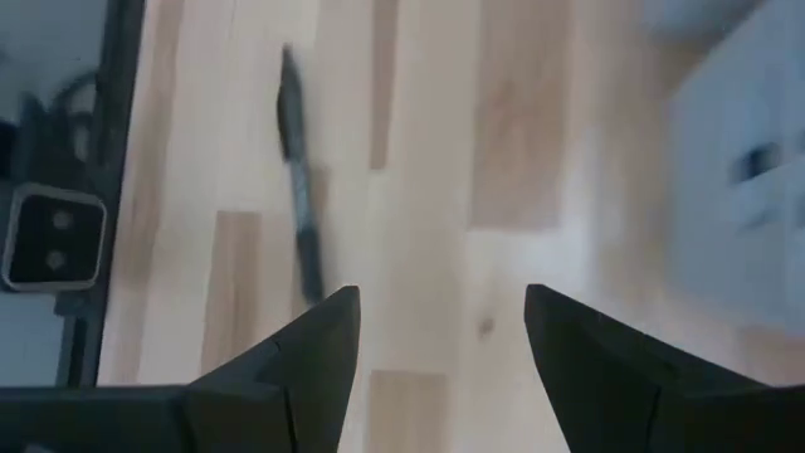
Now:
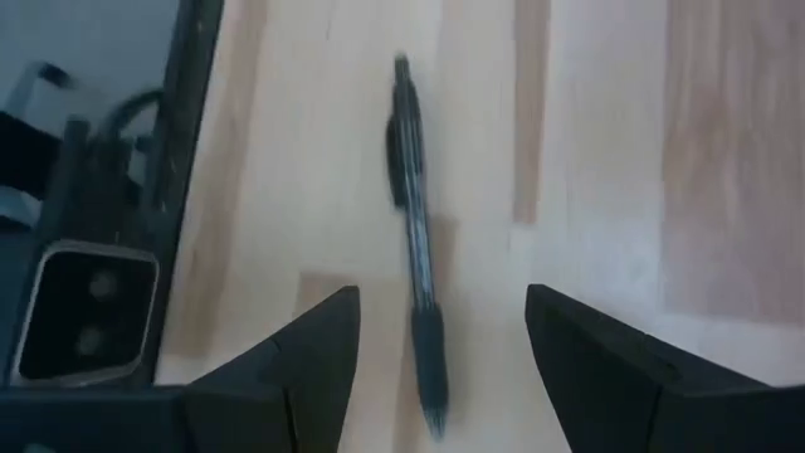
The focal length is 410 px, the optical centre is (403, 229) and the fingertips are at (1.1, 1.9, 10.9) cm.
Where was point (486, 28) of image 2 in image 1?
[351, 24]
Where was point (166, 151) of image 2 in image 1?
[105, 119]
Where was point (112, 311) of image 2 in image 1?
[72, 240]
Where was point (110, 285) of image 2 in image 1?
[69, 221]
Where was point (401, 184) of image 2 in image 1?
[288, 144]
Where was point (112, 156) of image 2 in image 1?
[62, 125]
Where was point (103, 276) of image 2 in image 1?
[64, 214]
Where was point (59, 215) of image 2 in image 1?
[26, 170]
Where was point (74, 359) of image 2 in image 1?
[46, 271]
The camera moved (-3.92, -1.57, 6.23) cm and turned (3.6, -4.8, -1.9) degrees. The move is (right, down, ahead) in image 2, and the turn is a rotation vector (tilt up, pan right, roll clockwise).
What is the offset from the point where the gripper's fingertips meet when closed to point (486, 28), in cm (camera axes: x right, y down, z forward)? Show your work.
In image 1: (351, 24)
Lens distortion: small
Corrected for the turn = (351, 24) rotated by (-3.6, 4.8, 1.9) degrees = (393, 55)
Parallax in x = 393 - 486 = -93 px
Pixels from centre = 393 - 403 = -10 px
Depth = (focal length * move right - pixels from centre * move ahead) / parallax = (410 * (-3.92) - (-10) * 6.23) / (-93) = (-1607.2 - (-62.3)) / (-93) = -1544.9 / (-93) = 16.6 cm
Right of the camera = (x - centre x) * depth / focal length = (486 - 403) * 16.6 / 410 = 3.4 cm
Down from the camera = (y - centre y) * depth / focal length = (28 - 229) * 16.6 / 410 = -8.1 cm
Offset = (right, down, depth) - fingertips = (3.4, -8.1, 16.6) - (1.1, 1.9, 10.9) = (2.3, -10.0, 5.7) cm
Between the fingers? no
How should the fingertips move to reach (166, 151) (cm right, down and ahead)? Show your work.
In image 1: (105, 119)
Lens distortion: small
Corrected for the turn = (105, 119) rotated by (-3.6, 4.8, 1.9) degrees = (161, 143)
Parallax in y = 143 - 151 = -8 px, too small to triangulate
Depth: about 17.4 cm
Right of the camera = (x - centre x) * depth / focal length = (166 - 403) * 17.4 / 410 = -10.1 cm
Down from the camera = (y - centre y) * depth / focal length = (151 - 229) * 17.4 / 410 = -3.3 cm
Offset = (right, down, depth) - fingertips = (-10.1, -3.3, 17.4) - (1.1, 1.9, 10.9) = (-11.2, -5.2, 6.5) cm
Between the fingers? no
